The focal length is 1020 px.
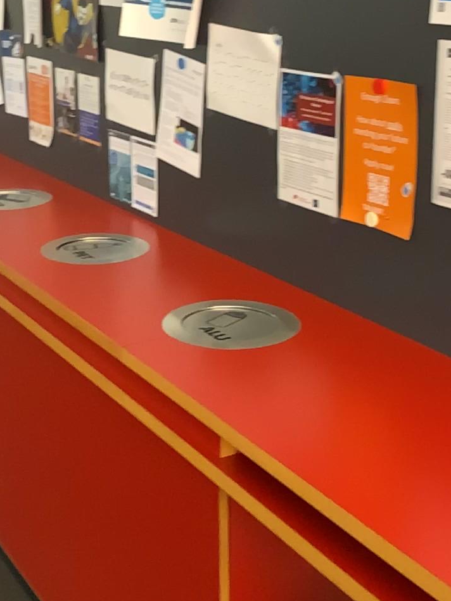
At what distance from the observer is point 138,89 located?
273 centimetres

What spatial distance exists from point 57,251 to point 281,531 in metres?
1.17

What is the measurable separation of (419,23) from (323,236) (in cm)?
53

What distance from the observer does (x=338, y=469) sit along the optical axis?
1516 millimetres

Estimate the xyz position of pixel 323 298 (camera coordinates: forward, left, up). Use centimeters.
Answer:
(218, -21, 1)

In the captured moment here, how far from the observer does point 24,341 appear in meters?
2.40

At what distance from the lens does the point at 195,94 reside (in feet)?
8.15

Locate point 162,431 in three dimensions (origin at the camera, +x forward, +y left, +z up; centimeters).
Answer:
(186, 11, -23)

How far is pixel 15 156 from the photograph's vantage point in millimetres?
3530

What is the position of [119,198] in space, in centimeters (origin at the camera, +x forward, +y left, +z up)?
(292, 31, 29)

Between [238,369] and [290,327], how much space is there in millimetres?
238

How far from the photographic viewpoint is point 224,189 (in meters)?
2.45

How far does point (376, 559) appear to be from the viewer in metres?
1.39

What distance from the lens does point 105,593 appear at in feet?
7.31

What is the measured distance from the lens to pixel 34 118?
336 centimetres
